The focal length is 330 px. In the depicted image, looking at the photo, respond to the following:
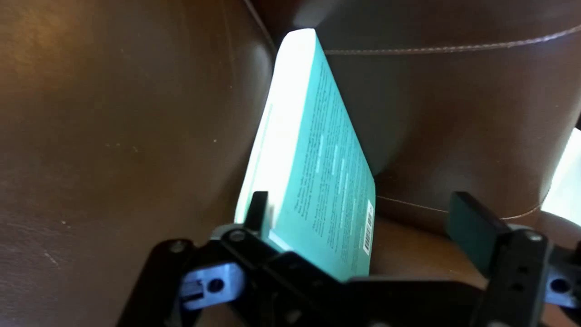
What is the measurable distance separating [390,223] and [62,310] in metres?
0.480

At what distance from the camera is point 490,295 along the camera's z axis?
0.078 m

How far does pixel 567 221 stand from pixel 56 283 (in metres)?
0.693

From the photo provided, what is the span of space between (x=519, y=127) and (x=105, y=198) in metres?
0.296

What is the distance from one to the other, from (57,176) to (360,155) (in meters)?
0.278

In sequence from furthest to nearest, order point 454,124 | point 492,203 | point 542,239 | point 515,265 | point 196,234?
point 492,203 → point 454,124 → point 196,234 → point 542,239 → point 515,265

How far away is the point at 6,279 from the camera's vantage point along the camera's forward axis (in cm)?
12.2

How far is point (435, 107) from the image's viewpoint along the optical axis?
0.277 metres

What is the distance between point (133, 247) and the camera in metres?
0.159

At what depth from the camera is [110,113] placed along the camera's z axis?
0.141m

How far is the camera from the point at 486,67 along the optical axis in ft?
0.735

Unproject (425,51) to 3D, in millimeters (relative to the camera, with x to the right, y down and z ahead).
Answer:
(91, -79, 230)

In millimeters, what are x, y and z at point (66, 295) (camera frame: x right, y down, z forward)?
(-95, 54, 139)

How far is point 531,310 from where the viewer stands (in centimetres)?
7.4

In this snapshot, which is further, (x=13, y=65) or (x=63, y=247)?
(x=63, y=247)

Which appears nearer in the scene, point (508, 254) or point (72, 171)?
point (508, 254)

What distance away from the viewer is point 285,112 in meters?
0.206

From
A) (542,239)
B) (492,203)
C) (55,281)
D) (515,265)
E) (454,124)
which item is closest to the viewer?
(515,265)

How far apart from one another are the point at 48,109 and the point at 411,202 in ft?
1.389

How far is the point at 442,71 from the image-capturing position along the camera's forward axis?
0.241 m

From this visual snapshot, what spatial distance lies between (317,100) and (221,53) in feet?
0.254

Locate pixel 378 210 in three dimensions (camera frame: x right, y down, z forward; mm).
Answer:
(136, 74, 530)
